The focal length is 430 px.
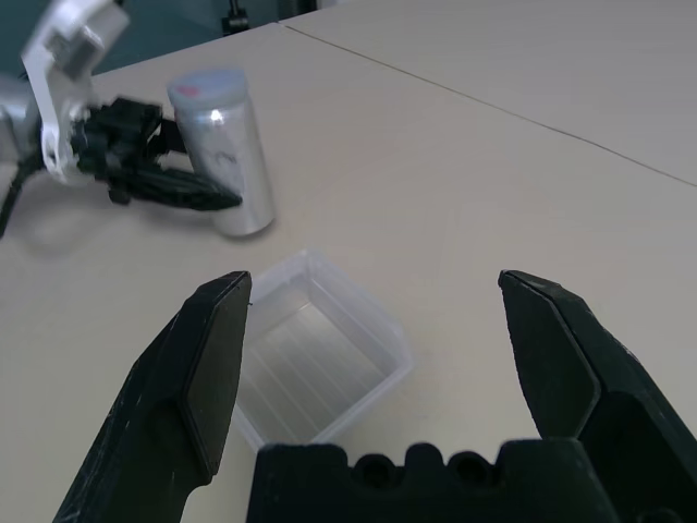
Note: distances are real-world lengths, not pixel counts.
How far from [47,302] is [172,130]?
0.564 feet

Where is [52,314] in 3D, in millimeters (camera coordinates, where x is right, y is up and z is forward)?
(-224, -42, 331)

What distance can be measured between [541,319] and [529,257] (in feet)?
0.90

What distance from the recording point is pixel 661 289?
1.045 ft

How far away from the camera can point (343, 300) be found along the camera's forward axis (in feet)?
1.03

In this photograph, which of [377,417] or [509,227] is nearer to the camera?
[377,417]

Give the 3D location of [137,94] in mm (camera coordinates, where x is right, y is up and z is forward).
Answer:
(-303, 247, 635)

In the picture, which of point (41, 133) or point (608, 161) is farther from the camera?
point (608, 161)

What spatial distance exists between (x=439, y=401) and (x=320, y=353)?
0.277ft

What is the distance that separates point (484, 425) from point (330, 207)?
239 mm

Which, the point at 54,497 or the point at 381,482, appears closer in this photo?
the point at 381,482

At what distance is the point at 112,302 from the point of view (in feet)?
1.11

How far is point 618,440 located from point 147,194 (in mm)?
340

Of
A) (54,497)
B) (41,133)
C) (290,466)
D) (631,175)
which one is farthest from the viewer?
(631,175)

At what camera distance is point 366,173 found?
17.77 inches

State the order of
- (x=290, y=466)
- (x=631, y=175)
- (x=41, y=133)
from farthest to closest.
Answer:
(x=631, y=175) → (x=41, y=133) → (x=290, y=466)

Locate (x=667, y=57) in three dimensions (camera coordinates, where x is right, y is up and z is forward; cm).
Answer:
(48.0, 29.9, 62.7)

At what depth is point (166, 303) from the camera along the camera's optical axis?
13.18 inches

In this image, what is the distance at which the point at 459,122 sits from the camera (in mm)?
519

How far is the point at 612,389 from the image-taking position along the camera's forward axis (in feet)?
0.24

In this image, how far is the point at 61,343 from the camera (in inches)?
12.21

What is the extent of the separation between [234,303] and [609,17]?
0.95m

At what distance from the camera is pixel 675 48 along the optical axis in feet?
2.12
